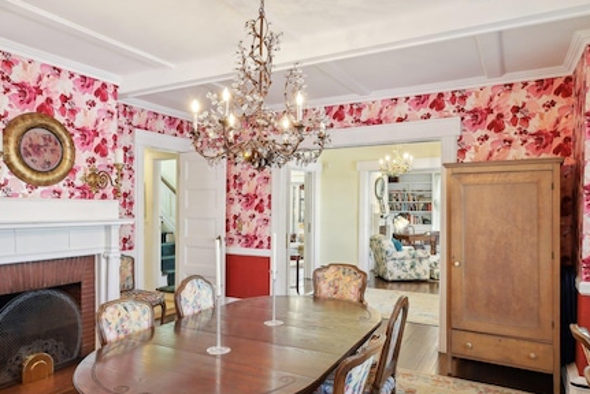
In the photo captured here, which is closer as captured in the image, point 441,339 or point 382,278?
point 441,339

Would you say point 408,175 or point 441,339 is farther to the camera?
point 408,175

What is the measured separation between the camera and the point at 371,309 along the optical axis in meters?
2.90

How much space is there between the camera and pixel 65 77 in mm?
3587

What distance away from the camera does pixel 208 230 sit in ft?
17.2

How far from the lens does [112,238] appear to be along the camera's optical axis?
380 cm

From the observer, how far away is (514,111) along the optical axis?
397cm

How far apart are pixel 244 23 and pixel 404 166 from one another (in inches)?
224

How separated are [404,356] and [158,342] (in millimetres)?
2674

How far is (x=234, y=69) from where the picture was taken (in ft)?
11.1

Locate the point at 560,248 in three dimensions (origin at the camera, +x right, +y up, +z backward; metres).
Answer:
(2.10, -0.41, -3.49)

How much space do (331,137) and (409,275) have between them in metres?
4.05

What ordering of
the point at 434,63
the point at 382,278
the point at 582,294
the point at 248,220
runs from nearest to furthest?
the point at 582,294, the point at 434,63, the point at 248,220, the point at 382,278

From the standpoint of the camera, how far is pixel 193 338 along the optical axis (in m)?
2.25

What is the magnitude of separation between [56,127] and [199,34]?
4.75ft

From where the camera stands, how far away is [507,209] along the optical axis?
3480 mm

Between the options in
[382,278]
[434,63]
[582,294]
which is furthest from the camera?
[382,278]

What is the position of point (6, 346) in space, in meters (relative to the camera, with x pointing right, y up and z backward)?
(-2.17, -1.13, -3.17)

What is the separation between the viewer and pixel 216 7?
2666mm

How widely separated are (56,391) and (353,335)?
7.64 ft

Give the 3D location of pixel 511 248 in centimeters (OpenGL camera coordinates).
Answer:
(170, -41, -346)

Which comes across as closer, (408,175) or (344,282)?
(344,282)

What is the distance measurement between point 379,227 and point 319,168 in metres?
2.55
